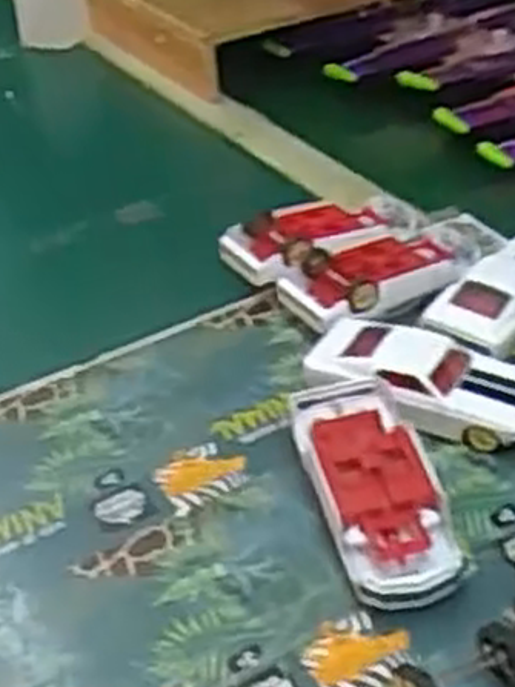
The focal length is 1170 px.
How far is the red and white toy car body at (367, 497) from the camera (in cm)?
56.3
